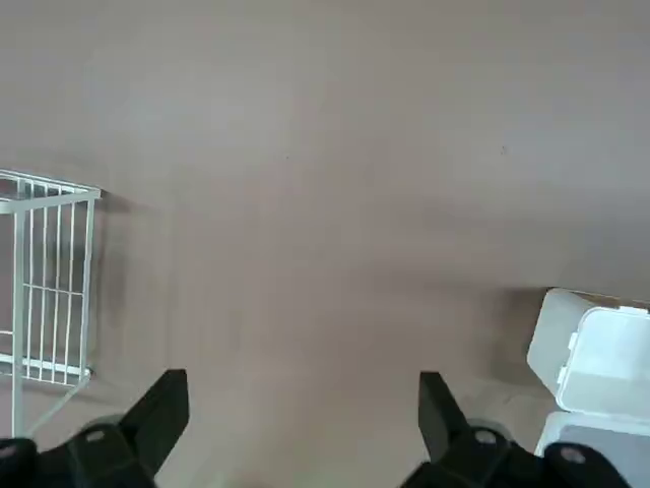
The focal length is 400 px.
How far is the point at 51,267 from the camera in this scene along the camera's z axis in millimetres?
595

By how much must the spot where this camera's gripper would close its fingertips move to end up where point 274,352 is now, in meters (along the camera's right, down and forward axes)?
(-0.074, 0.112, 0.468)

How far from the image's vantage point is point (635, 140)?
54.3cm

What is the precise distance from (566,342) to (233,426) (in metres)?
0.521

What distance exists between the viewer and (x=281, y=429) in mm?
655

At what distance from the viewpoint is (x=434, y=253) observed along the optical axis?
1.915 ft

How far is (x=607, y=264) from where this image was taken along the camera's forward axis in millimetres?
582

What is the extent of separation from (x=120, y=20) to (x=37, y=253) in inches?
14.08

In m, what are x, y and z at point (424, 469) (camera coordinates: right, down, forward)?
(0.019, 0.043, 0.077)

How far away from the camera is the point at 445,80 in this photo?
53.0 cm

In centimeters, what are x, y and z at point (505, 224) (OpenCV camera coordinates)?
(26.0, -3.7, 57.2)

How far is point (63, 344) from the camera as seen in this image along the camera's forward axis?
0.624 metres

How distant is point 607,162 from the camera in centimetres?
55.0

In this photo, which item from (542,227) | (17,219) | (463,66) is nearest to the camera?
(17,219)

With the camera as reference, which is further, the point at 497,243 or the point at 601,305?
the point at 497,243

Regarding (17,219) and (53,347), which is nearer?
(17,219)

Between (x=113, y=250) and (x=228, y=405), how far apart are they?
0.305 meters

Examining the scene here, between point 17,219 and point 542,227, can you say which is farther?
point 542,227

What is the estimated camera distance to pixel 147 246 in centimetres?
58.9

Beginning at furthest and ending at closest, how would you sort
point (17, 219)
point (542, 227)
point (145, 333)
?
point (145, 333), point (542, 227), point (17, 219)

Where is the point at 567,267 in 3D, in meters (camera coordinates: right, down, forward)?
(0.359, 0.027, 0.584)

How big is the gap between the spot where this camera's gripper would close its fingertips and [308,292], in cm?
44.5

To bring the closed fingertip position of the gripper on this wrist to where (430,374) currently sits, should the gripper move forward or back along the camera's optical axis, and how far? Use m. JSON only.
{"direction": "back", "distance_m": 0.024}

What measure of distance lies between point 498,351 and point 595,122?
35.8 cm

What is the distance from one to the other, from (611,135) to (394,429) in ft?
1.798

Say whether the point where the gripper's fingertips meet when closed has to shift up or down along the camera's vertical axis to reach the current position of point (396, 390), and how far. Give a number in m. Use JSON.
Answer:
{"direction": "down", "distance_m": 0.177}

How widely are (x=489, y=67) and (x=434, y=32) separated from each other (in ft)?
0.288
